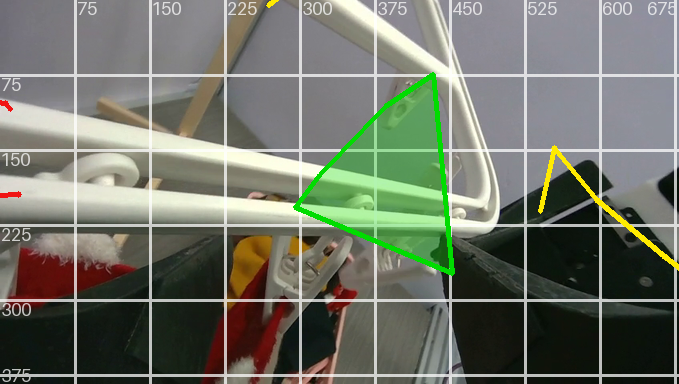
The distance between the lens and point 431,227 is 13.3cm.
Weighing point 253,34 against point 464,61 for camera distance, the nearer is point 464,61.
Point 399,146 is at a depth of 69.8cm.
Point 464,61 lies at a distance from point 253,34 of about 43.5cm.
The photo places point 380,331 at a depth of 65.1cm.
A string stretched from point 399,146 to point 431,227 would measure 58.2cm.
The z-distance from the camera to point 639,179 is 55.3cm.
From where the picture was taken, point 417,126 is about 66.8cm away.
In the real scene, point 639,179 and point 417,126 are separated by 37.0cm, point to point.
